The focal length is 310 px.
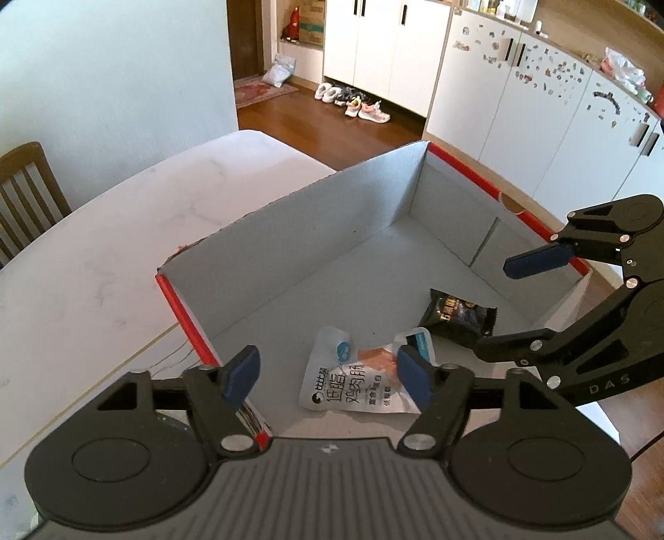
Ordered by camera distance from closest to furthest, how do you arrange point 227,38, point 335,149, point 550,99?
point 227,38 < point 550,99 < point 335,149

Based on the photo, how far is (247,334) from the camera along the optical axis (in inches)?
10.54

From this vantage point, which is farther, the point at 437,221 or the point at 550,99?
the point at 550,99

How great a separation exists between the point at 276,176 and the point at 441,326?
29.2 cm

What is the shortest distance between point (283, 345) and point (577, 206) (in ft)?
5.87

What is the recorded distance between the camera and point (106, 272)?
0.995ft

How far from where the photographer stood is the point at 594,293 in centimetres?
121.6

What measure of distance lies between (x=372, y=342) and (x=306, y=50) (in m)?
2.66

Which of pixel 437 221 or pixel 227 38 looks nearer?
pixel 437 221

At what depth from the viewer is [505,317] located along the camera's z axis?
0.29 metres

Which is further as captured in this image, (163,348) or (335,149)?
(335,149)

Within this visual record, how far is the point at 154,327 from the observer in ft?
0.89

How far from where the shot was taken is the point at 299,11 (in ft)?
6.08

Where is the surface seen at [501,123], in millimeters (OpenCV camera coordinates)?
(961, -855, 1373)

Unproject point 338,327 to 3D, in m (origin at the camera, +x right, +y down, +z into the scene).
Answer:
(0.010, 0.045, 0.276)

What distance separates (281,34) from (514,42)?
203.3cm

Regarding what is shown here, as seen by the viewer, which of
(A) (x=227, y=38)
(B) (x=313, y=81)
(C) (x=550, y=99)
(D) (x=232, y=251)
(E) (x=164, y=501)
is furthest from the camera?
(B) (x=313, y=81)

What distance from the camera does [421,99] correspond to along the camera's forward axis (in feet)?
5.49

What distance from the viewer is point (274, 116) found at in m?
2.02

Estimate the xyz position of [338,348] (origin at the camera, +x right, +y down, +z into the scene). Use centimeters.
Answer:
(0.9, 5.7, 24.6)

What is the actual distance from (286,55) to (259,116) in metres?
0.85

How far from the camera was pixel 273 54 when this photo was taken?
2287 millimetres

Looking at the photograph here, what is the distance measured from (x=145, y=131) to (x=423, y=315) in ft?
3.59
